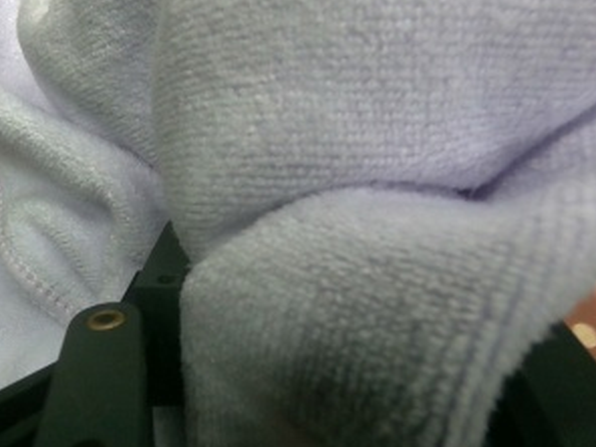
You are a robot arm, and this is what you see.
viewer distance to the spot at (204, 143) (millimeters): 70
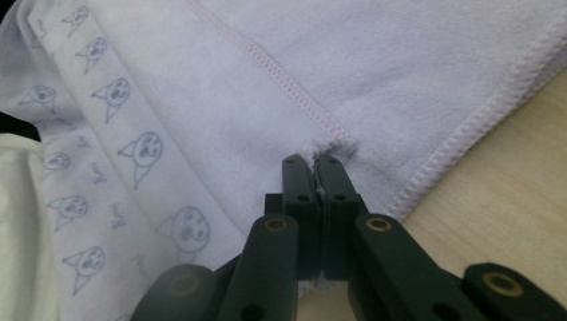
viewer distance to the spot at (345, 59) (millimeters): 137
